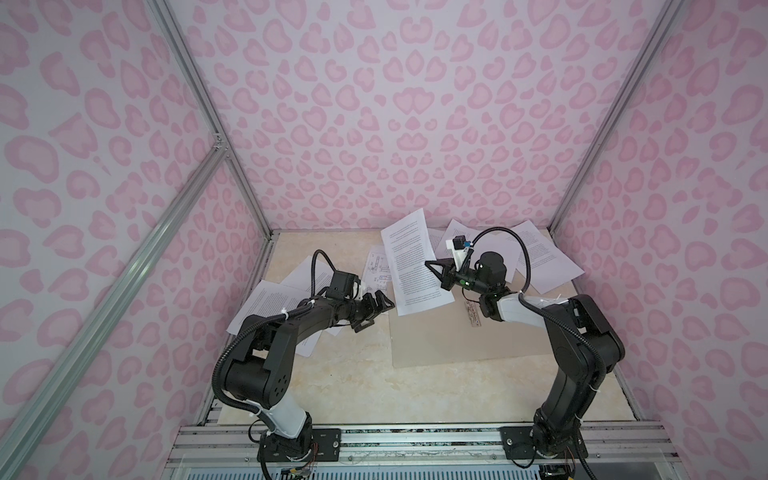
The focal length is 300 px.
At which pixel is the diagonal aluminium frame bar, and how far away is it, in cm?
(206, 165), 86.0 cm
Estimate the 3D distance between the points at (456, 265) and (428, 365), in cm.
31.1
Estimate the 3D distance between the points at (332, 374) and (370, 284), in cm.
32.7
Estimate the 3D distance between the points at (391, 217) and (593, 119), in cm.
73.8
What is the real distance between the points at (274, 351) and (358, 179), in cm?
75.4
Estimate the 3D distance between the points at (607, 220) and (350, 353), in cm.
92.6
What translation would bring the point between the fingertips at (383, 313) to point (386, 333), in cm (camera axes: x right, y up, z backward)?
0.8, -6.6, -1.9
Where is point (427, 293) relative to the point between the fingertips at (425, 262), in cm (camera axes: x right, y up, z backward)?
0.5, -9.3, -1.6
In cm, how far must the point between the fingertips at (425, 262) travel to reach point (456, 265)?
10.7
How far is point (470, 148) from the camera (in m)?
1.001
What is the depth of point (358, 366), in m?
0.882
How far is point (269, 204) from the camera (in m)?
1.168
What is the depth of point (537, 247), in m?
1.168
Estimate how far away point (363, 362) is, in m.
0.891
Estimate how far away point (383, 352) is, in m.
0.908
